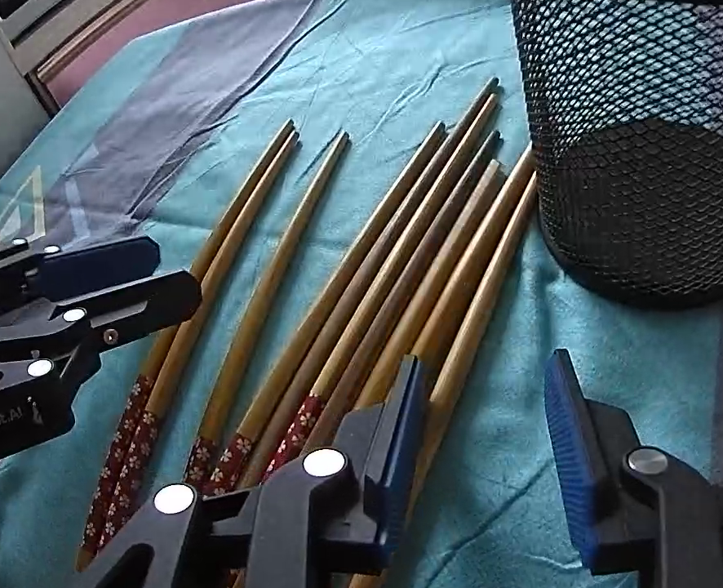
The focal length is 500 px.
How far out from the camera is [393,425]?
0.09 metres

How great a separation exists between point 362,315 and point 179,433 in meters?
0.07

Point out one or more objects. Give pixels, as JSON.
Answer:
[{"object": "black wire-mesh cup", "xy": [666, 91]}]

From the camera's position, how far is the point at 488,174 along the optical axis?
169mm

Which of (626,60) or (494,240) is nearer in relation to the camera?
(626,60)

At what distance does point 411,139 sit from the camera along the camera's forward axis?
0.20m

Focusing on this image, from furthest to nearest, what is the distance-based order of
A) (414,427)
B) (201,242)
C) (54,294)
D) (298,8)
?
1. (298,8)
2. (201,242)
3. (54,294)
4. (414,427)

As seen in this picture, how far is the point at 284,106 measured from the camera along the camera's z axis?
0.26 metres

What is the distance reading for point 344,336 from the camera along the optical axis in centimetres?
14.8

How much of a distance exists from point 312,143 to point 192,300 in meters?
0.10

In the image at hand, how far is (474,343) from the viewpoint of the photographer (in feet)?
0.43

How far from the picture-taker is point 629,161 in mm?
91

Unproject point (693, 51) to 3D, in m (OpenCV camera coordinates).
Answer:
(0.053, -0.040, 0.062)

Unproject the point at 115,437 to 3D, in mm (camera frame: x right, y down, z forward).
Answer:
(-88, 50, 156)

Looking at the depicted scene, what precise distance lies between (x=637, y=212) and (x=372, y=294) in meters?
0.08

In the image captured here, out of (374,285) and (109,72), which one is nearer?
(374,285)

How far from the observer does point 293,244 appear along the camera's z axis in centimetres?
18.3

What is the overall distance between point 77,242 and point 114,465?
0.16m
